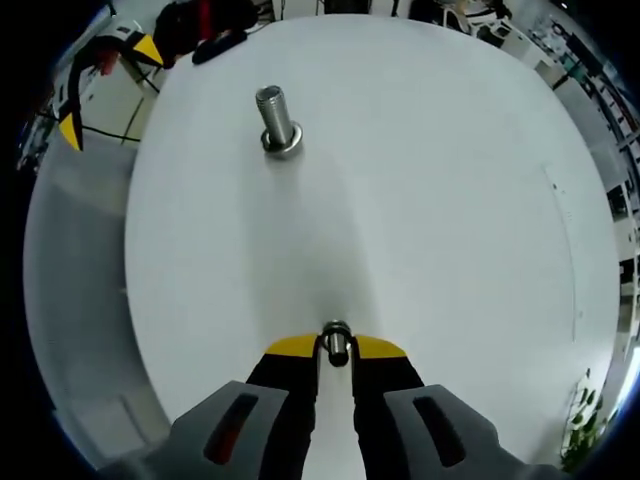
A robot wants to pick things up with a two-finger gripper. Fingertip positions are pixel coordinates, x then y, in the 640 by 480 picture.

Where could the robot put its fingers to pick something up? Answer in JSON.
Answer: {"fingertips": [[255, 127], [299, 118]]}

